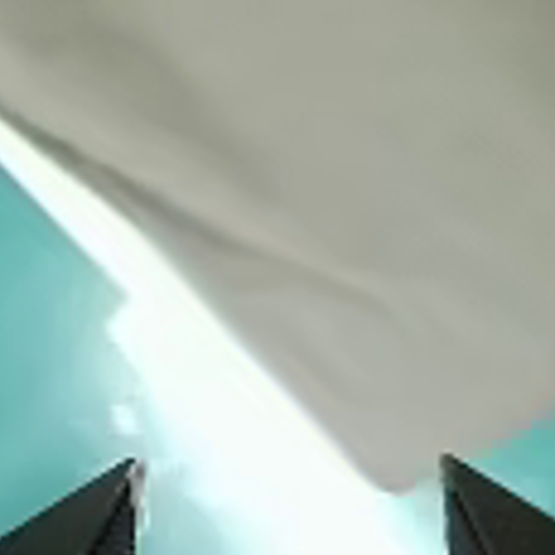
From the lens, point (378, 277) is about 36.1 centimeters away.
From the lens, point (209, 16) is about 36.3 centimeters away.
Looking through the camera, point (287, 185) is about 36.2 centimeters away.
